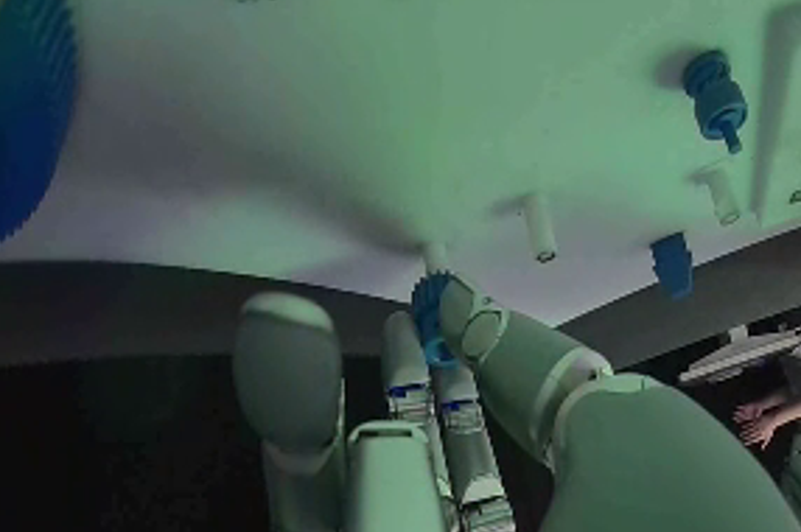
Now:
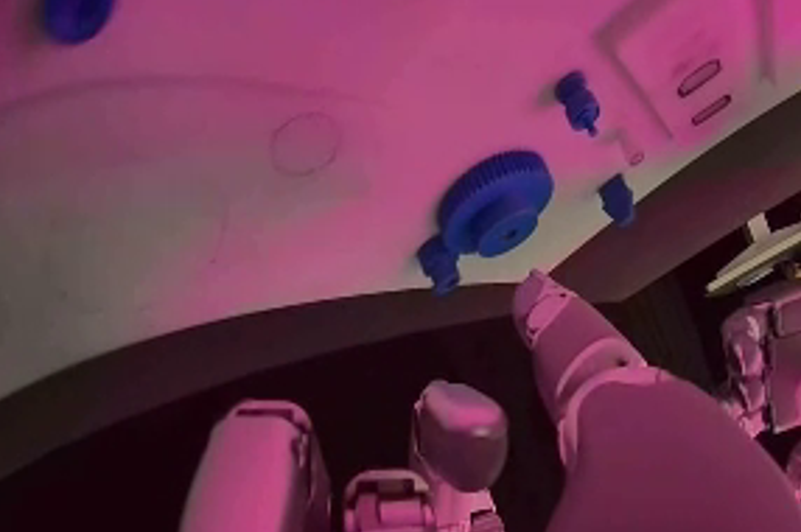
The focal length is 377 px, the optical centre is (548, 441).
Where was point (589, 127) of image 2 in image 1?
[728, 136]
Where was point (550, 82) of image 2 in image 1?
[689, 49]
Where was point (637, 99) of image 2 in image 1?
[755, 139]
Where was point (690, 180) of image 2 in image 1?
[732, 266]
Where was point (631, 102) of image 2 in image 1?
[748, 140]
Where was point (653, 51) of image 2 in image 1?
out of view
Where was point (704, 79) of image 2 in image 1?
out of view
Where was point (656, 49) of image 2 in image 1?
out of view
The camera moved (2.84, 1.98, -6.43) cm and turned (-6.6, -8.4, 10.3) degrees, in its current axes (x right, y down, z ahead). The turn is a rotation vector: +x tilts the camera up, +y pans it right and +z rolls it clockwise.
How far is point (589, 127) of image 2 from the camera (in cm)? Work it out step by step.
Same point in image 1: (728, 136)
Lens distortion: too large to triangulate
Depth by eye ≈ 12.8 cm
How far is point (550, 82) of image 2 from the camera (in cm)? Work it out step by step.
Same point in image 1: (689, 49)
Lens distortion: too large to triangulate
Depth by eye ≈ 12.0 cm
